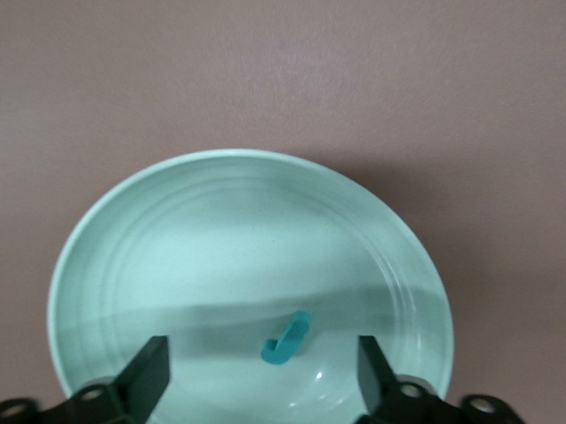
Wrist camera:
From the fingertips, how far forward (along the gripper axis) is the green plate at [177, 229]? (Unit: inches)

0.6

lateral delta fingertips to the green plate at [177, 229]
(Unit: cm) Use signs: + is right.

-4.5

